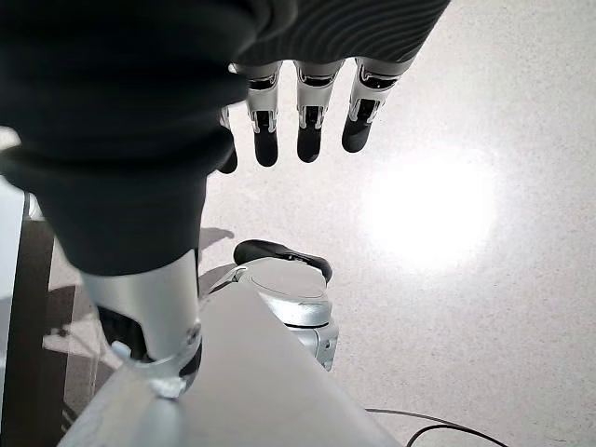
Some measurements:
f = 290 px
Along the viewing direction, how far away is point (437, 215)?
0.594 m
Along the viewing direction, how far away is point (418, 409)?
0.585 m
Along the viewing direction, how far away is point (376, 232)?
0.609 m
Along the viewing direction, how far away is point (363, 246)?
0.611 m
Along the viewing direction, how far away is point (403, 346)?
0.593 m
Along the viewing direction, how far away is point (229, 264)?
0.657 m
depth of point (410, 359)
0.590 m
